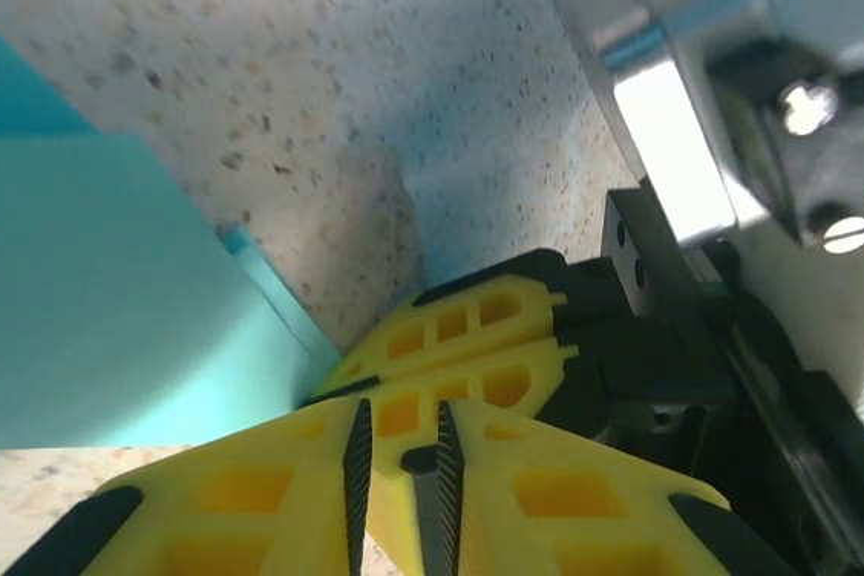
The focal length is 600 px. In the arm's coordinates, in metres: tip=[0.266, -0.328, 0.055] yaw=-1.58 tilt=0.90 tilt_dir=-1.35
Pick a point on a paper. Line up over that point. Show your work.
Paper: pixel (81, 314)
Spot straight below the gripper: (236, 336)
Offset right in the picture ≈ -0.027 m
Offset up in the picture ≈ 0.016 m
Picture right, in the arm's axes = (cos(yaw), sin(yaw)) = (cos(-1.58), sin(-1.58)) = (-0.009, -1.000)
Picture up, in the arm's axes = (-sin(yaw), cos(yaw)) = (1.000, -0.009)
Move = offset right · picture right + offset up · picture up = -0.027 · (-0.009, -1.000) + 0.016 · (1.000, -0.009) = (0.016, 0.027) m
Goal = tip + move = (0.266, -0.328) + (0.016, 0.027) = (0.282, -0.301) m
Length of the move = √(0.016² + 0.027²) = 0.031 m
Lined up to begin with (within 0.02 m)? 0.031 ≥ 0.02, so no
